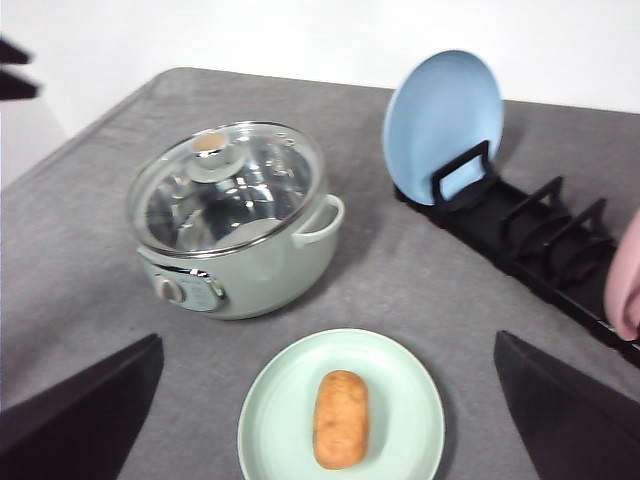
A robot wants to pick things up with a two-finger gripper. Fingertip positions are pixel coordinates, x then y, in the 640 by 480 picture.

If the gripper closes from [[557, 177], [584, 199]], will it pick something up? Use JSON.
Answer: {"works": false, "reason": "misses"}

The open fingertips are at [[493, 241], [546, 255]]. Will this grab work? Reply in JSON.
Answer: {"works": false, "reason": "slips"}

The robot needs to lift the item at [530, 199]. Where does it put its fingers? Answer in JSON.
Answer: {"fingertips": [[514, 201], [547, 224]]}

